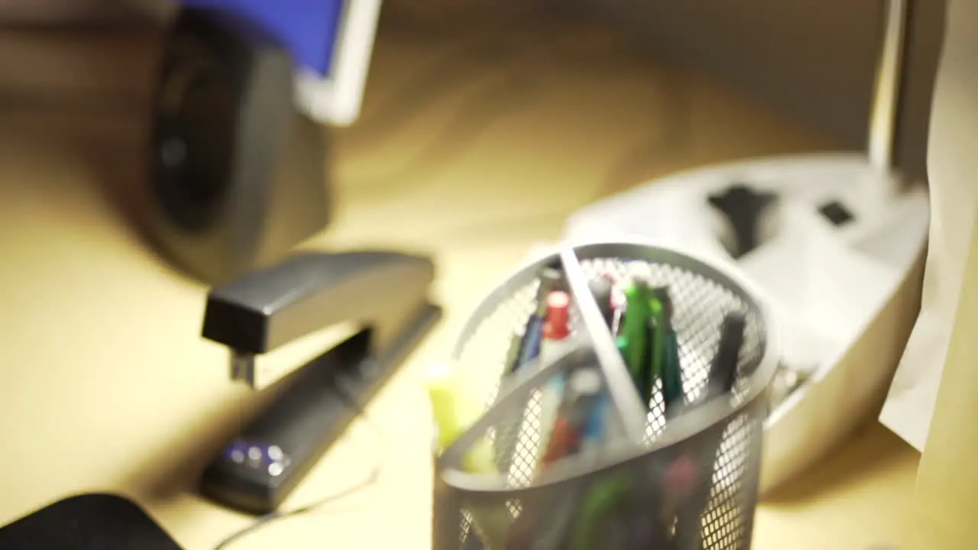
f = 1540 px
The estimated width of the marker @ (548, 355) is 0.5 in.
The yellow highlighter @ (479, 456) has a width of 0.7 in.
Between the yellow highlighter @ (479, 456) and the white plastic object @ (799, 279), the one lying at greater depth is the white plastic object.
